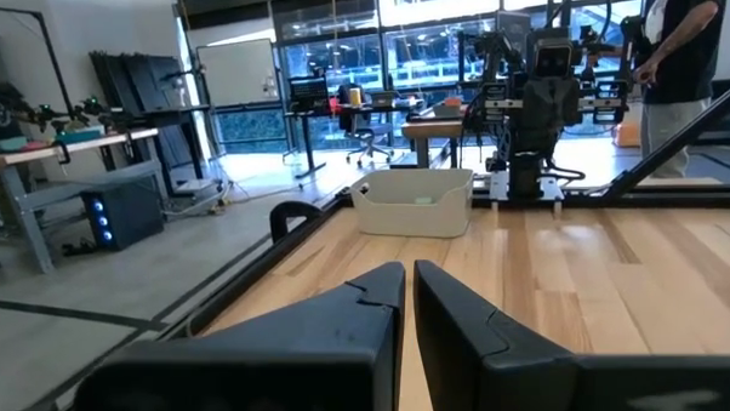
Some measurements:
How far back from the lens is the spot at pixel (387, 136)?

4.05 meters.

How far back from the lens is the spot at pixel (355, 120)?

4.04 meters.

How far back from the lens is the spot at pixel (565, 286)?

0.45 meters.

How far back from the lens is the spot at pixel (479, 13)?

3.86 meters.

